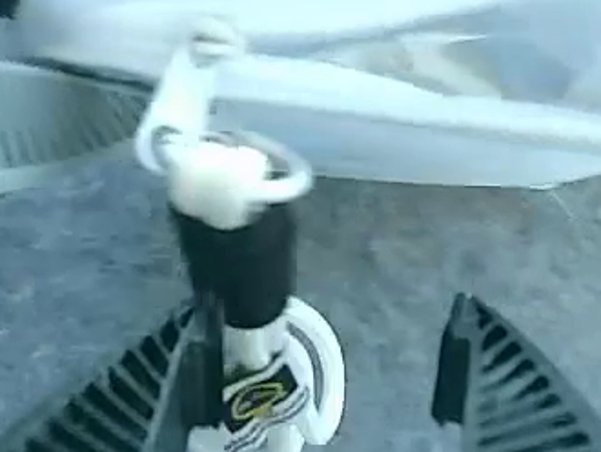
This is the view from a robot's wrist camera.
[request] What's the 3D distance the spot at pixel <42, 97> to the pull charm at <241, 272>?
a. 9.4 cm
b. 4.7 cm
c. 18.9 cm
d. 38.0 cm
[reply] b. 4.7 cm
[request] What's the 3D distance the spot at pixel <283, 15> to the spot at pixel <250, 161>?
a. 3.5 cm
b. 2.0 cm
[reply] a. 3.5 cm
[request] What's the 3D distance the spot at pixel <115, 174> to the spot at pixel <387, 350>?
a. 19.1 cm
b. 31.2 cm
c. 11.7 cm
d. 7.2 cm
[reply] c. 11.7 cm
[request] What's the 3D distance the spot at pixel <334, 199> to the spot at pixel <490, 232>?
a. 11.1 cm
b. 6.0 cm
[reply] b. 6.0 cm
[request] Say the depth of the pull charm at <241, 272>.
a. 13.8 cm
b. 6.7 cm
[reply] a. 13.8 cm
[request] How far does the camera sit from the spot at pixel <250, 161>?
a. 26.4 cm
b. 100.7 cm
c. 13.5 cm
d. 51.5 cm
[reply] c. 13.5 cm
